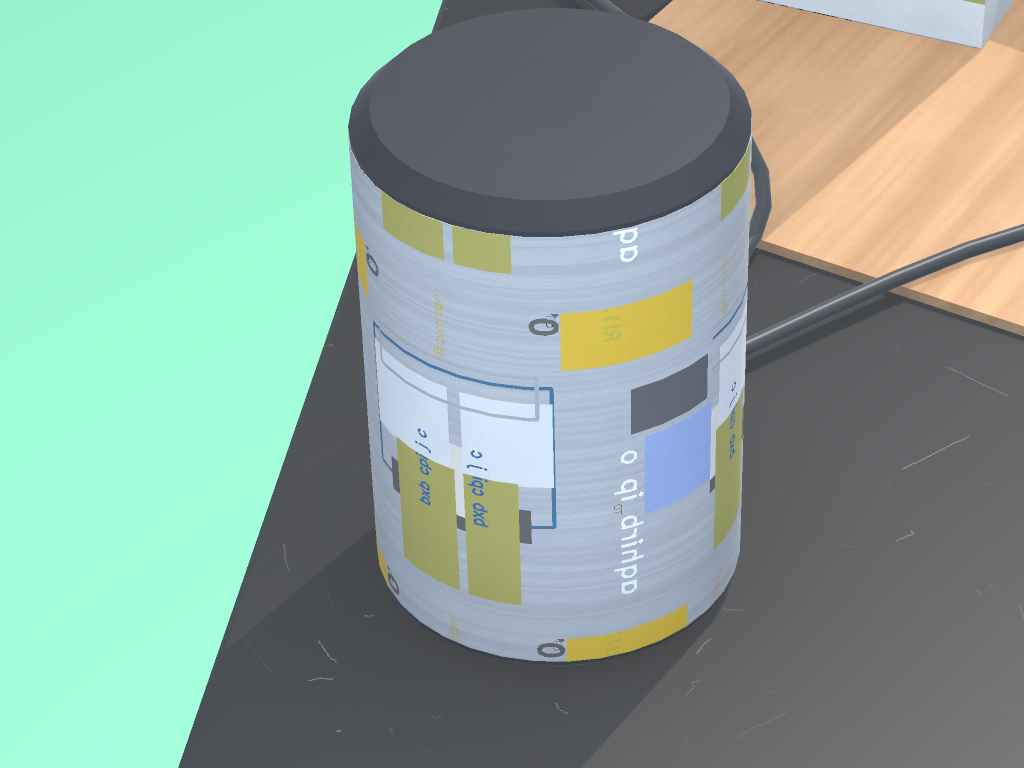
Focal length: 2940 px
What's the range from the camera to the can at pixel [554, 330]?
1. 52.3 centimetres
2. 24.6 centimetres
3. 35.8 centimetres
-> 1
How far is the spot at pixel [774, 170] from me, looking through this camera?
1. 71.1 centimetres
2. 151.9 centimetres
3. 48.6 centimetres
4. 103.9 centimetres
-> 1
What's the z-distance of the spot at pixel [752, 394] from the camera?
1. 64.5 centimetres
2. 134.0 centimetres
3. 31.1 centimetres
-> 1
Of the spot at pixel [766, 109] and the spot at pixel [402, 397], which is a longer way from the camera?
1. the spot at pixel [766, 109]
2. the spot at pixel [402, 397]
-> 1
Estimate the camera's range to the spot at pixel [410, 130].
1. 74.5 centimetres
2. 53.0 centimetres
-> 2
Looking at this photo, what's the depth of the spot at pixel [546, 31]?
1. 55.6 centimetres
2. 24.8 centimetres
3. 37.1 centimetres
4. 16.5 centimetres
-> 1
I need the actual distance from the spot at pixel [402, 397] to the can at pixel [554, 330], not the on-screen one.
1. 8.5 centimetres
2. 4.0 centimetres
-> 2
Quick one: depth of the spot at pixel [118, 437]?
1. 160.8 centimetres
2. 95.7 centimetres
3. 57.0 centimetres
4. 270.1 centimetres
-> 1
